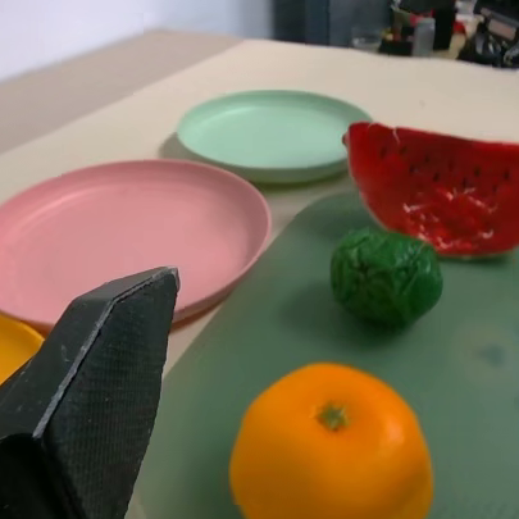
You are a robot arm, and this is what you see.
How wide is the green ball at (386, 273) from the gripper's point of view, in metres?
0.059 metres

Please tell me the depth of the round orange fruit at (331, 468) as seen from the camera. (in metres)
0.155 metres

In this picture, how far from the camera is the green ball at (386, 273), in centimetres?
25.7 centimetres

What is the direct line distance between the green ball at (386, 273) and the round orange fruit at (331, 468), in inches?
4.7 inches

